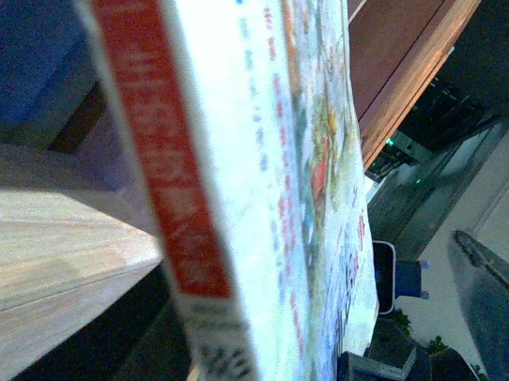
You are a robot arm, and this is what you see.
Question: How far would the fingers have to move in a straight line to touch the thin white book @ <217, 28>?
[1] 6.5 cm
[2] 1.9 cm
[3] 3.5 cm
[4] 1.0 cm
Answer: 1

